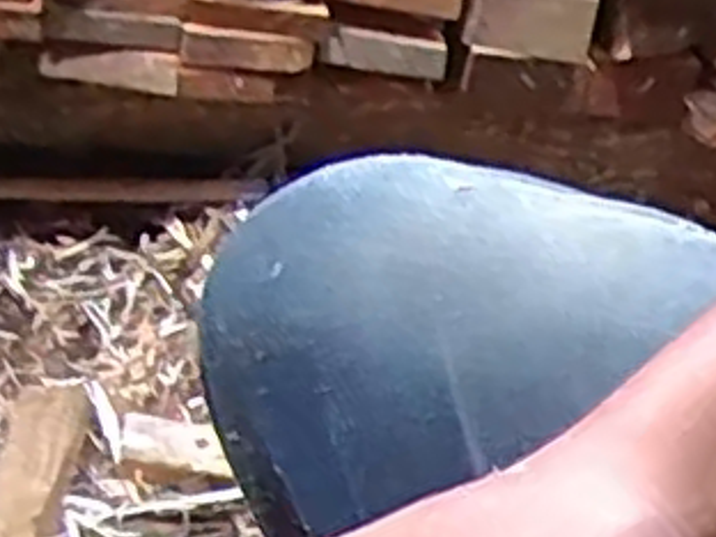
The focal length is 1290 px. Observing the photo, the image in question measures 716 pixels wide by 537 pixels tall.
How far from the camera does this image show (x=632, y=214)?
385 mm

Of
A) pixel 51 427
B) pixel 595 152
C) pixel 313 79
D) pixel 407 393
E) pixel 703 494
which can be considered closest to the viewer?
pixel 703 494

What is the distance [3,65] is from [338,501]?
981mm

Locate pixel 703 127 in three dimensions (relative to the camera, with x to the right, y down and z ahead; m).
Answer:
(0.345, -0.140, 1.289)

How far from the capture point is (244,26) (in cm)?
118.8

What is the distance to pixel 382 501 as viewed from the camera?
361 millimetres

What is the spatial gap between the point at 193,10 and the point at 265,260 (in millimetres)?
836

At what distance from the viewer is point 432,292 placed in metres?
0.359

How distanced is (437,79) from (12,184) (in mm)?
471

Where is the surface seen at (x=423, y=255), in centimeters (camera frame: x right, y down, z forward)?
(1.9, -0.4, 36.7)

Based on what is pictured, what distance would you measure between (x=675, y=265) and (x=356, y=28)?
0.863 meters

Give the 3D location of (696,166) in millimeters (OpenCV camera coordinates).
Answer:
(363, -109, 1384)

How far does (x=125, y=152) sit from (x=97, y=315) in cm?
23.8

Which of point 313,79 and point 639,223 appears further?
point 313,79

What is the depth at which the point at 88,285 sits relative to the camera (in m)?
1.302

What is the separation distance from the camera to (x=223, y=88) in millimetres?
1221

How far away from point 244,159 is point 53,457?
0.449 m

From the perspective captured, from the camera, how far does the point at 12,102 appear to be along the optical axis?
1.329 meters

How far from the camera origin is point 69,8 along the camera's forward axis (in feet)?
3.949

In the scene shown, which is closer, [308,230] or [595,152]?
[308,230]

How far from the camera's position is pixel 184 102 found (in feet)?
4.071

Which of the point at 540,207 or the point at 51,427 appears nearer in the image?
the point at 540,207

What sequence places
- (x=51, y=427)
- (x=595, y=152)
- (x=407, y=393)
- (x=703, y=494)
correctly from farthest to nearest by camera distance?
1. (x=595, y=152)
2. (x=51, y=427)
3. (x=407, y=393)
4. (x=703, y=494)
